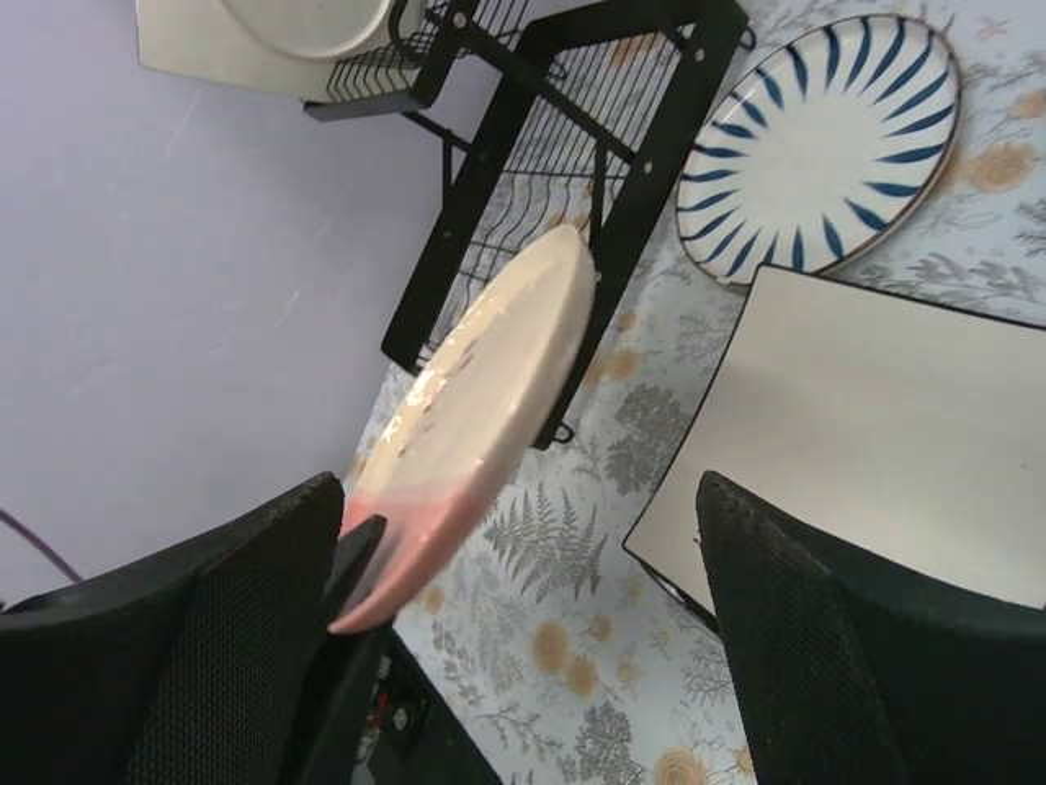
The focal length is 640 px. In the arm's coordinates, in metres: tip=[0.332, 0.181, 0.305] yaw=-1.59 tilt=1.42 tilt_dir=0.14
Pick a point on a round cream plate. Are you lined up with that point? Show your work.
Round cream plate: at (543, 306)
Going straight down, the gripper lands at: (943, 615)
Offset right in the image ~ -0.034 m
Offset up in the image ~ 0.087 m
Image right, in the arm's axes = (cos(yaw), sin(yaw)) = (cos(-1.59), sin(-1.59)) = (-0.019, -1.000)
Image up, in the arm's axes = (-sin(yaw), cos(yaw)) = (1.000, -0.019)
Move = offset right * image right + offset up * image up = -0.034 * (-0.019, -1.000) + 0.087 * (1.000, -0.019) = (0.088, 0.032) m
Goal = tip + move = (0.332, 0.181) + (0.088, 0.032) = (0.420, 0.213) m
Length of the move = sqrt(0.088**2 + 0.032**2) = 0.094 m
Lined up (within 0.02 m)? 0.094 >= 0.02, so no
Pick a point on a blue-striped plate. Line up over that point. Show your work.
Blue-striped plate: at (829, 139)
Going straight down, the gripper lands at: (943, 615)
Offset right in the image ~ 0.018 m, after correcting for the viewing angle (in raw pixels, the point is left of the landing spot)
Offset up in the image ~ 0.312 m
Image right, in the arm's axes = (cos(yaw), sin(yaw)) = (cos(-1.59), sin(-1.59)) = (-0.019, -1.000)
Image up, in the arm's axes = (-sin(yaw), cos(yaw)) = (1.000, -0.019)
Move = offset right * image right + offset up * image up = 0.018 * (-0.019, -1.000) + 0.312 * (1.000, -0.019) = (0.312, -0.024) m
Goal = tip + move = (0.332, 0.181) + (0.312, -0.024) = (0.644, 0.157) m
Length of the move = sqrt(0.312**2 + (-0.024)**2) = 0.313 m
Lined up to begin with (within 0.02 m)? 0.313 >= 0.02, so no
